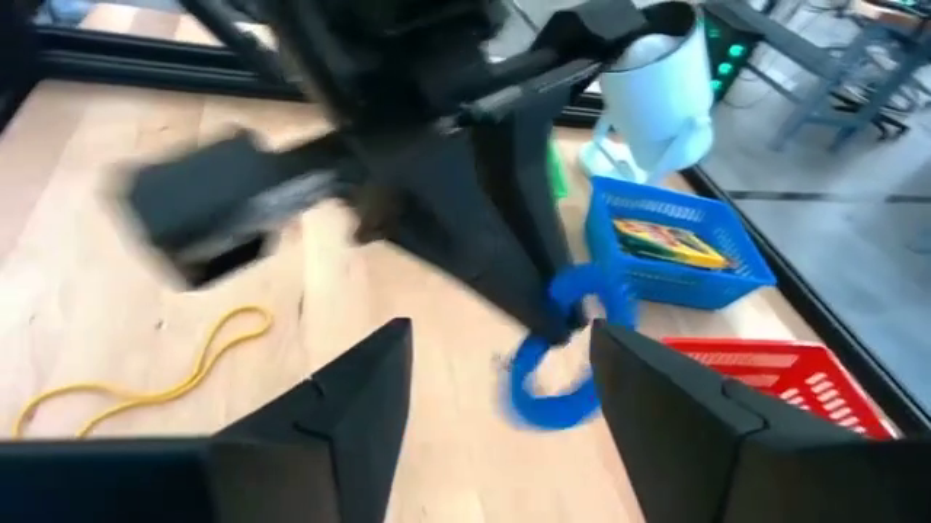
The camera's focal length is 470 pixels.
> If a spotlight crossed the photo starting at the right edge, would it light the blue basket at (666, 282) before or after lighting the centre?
before
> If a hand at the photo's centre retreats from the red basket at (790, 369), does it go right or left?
left
